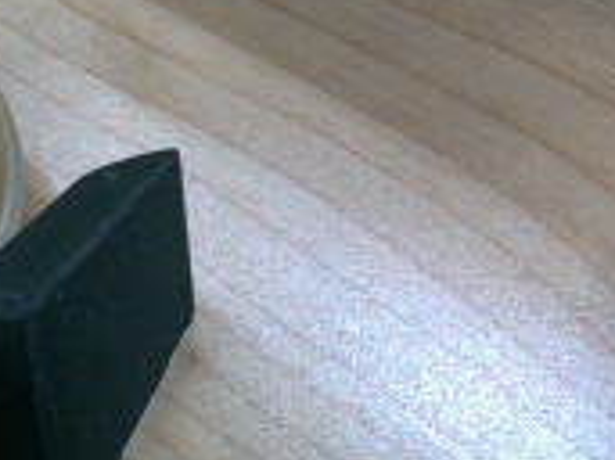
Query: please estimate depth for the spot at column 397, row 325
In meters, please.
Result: 0.129 meters.
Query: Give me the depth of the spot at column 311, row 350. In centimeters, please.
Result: 12.8 centimeters.
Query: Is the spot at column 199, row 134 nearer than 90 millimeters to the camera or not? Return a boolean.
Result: False
